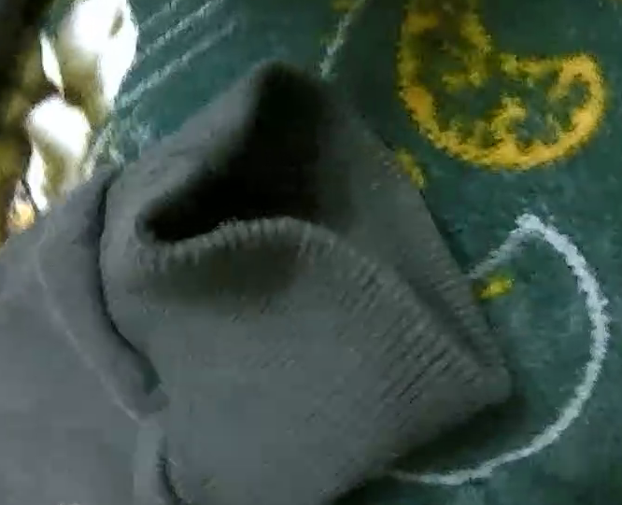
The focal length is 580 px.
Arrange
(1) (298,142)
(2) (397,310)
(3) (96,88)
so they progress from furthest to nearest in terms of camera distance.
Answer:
(3) (96,88), (1) (298,142), (2) (397,310)

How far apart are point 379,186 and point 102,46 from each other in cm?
11.5

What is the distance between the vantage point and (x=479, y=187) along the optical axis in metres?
0.10

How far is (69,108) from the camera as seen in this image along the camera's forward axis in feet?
0.59

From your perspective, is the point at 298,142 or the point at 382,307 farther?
the point at 298,142

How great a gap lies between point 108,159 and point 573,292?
0.14 m

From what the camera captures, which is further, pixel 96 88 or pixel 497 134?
pixel 96 88

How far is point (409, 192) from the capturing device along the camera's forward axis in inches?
4.18

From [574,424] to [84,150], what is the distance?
0.522 ft

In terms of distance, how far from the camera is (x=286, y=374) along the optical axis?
3.98 inches

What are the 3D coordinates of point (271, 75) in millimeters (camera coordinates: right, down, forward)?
(-7, -35, 110)

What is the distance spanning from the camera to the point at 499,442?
10.0 centimetres

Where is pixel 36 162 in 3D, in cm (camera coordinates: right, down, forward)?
(-9.8, -3.6, 19.1)

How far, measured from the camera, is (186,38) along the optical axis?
5.88 inches

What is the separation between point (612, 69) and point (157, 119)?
0.12 metres

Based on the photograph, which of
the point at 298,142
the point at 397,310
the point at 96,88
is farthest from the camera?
the point at 96,88

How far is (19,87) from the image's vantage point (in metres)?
0.20

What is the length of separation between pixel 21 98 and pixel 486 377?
0.20 metres

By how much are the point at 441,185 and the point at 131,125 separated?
97mm

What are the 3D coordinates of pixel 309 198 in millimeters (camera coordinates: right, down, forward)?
(0, -11, 114)

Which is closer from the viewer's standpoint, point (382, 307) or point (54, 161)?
point (382, 307)

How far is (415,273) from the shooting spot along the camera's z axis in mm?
104

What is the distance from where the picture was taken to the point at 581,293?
9.3 cm
